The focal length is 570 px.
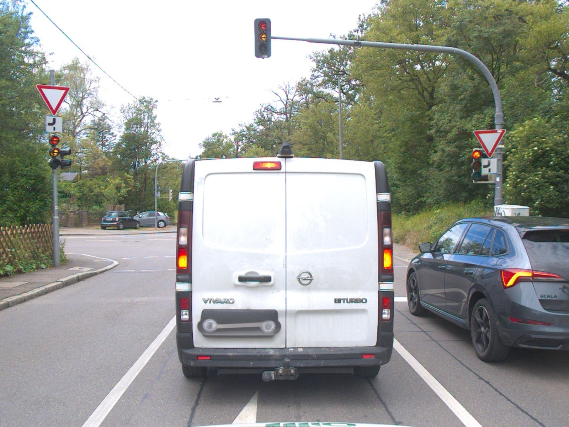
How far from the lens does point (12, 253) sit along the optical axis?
1288 centimetres

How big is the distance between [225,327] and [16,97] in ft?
45.5

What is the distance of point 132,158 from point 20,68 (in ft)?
164

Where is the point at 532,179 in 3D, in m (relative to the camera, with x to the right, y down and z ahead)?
(8.19, -1.07, 19.02)

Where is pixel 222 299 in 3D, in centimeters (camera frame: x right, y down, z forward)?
(-49, 65, 457)

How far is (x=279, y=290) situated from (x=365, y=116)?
39811 mm

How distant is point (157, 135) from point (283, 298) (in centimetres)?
6608

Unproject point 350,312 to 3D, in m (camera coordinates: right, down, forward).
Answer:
(0.53, 0.76, 4.63)

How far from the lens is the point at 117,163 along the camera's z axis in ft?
211

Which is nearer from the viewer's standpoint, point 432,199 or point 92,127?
point 432,199

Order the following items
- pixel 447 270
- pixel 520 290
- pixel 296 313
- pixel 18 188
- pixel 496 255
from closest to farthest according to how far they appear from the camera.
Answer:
pixel 296 313 < pixel 520 290 < pixel 496 255 < pixel 447 270 < pixel 18 188

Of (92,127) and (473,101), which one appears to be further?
(92,127)

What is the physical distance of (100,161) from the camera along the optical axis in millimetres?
55319

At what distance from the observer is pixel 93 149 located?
56.7m

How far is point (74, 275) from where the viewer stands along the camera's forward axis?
42.1 ft

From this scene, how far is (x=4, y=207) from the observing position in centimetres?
1486

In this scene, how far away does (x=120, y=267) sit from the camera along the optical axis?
53.0 feet

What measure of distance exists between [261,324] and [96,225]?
149 ft

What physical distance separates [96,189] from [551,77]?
124 ft

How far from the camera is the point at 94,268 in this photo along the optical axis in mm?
15264

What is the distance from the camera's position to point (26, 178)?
15.1 metres

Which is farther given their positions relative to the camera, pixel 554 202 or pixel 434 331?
pixel 554 202

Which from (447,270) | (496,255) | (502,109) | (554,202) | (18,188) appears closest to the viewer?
(496,255)
